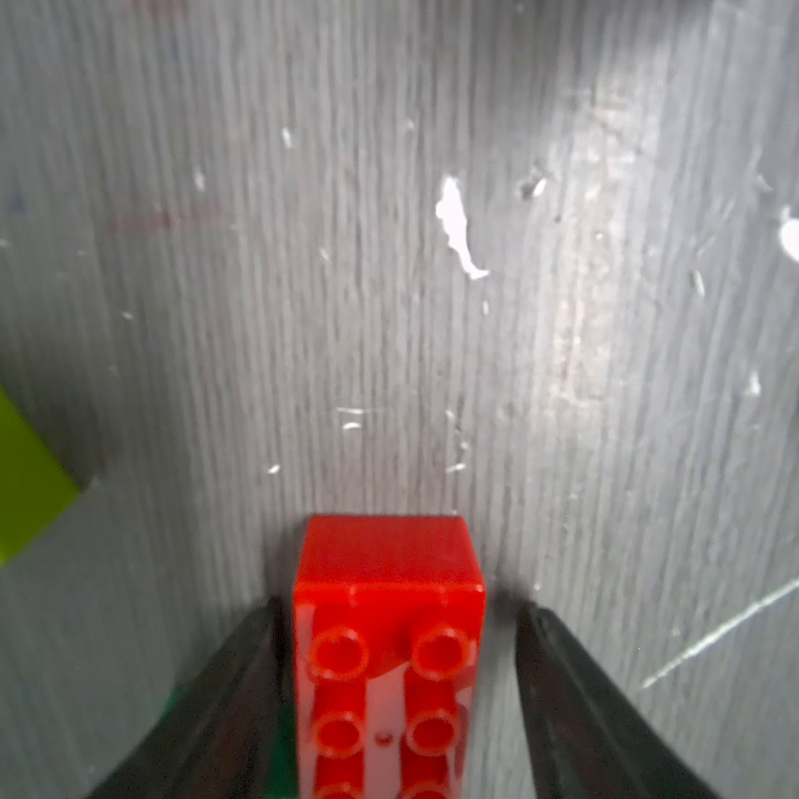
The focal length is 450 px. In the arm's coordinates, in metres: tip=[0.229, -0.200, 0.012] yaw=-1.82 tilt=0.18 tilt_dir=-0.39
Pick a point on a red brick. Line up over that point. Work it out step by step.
Red brick: at (387, 658)
Going straight down, the gripper lands at: (392, 637)
Error right in the image ≈ -0.001 m
Error up in the image ≈ 0.015 m (measured in the arm's xy plane; from this camera angle, the point appears below the landing spot)
Image right, in the arm's axes = (cos(yaw), sin(yaw)) = (cos(-1.82), sin(-1.82)) = (-0.247, -0.969)
Image up, in the arm's axes = (-sin(yaw), cos(yaw)) = (0.969, -0.247)
Move = error right * image right + error up * image up = -0.001 * (-0.247, -0.969) + 0.015 * (0.969, -0.247) = (0.015, -0.003) m
Goal = tip + move = (0.229, -0.200) + (0.015, -0.003) = (0.244, -0.203) m
Distance to move = sqrt(0.015^2 + (-0.003)^2) = 0.015 m
Lined up already (within 0.02 m)? 0.015 < 0.02, so yes
